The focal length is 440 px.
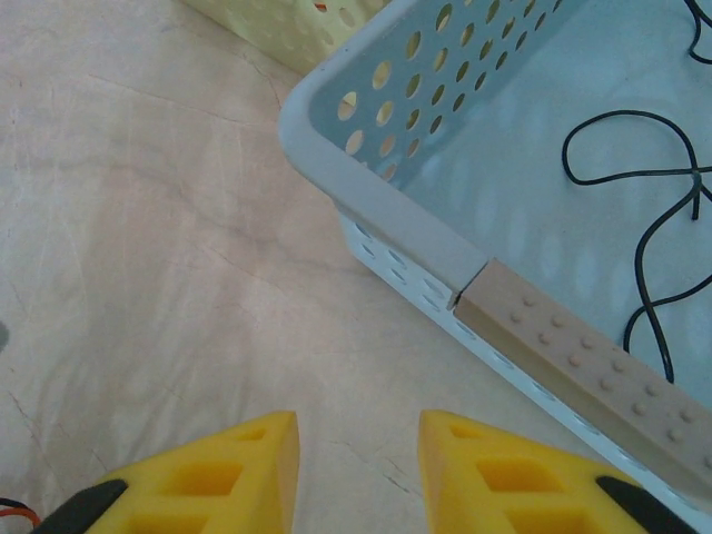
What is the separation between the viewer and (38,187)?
0.21 m

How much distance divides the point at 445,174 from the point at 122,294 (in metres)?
0.15

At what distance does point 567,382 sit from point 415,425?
8.6cm

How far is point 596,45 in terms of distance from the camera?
21.2 centimetres

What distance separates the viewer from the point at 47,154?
22.2 centimetres

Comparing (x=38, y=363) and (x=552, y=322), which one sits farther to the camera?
(x=38, y=363)

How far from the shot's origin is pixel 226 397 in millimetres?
166

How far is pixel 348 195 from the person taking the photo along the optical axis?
98 millimetres

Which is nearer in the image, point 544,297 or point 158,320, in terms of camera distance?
point 544,297

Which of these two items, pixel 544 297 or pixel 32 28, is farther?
pixel 32 28

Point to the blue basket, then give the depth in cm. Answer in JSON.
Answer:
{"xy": [389, 228], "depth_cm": 9.3}

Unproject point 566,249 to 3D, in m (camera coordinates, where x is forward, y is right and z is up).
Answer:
(0.173, 0.086, 0.007)

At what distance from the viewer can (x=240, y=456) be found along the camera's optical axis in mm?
70

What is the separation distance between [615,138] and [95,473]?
251 millimetres

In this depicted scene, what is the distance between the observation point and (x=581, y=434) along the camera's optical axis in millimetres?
142

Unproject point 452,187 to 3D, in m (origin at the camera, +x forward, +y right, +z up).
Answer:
(0.188, 0.044, 0.035)

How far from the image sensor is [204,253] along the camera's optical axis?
191 millimetres

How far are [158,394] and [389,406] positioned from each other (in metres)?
0.09
